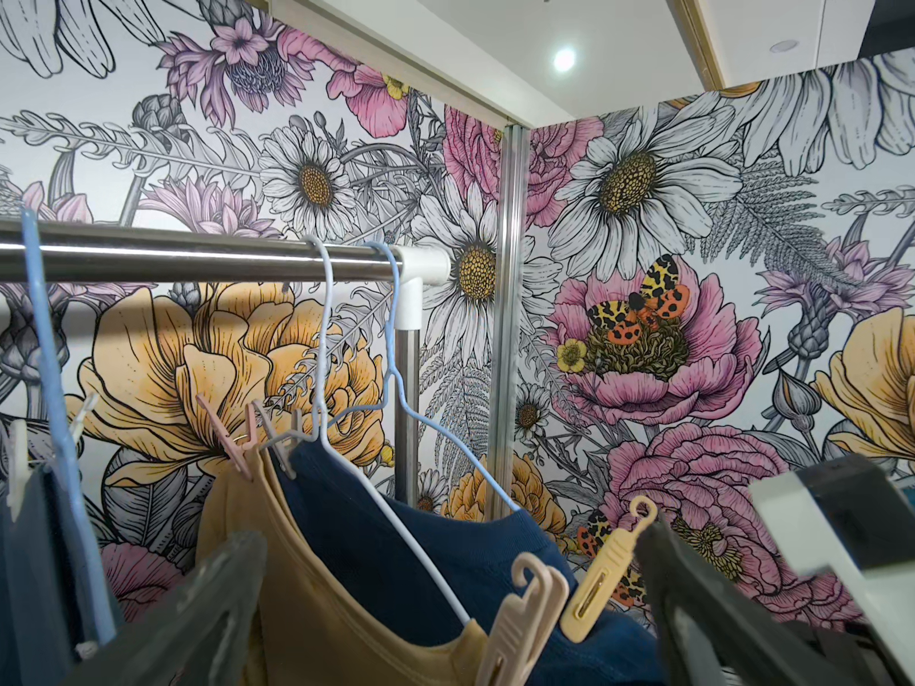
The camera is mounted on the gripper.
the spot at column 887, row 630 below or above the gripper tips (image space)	below
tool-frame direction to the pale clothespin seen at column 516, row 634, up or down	down
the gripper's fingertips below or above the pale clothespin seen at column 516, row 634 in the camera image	above
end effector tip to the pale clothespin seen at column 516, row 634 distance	81 mm
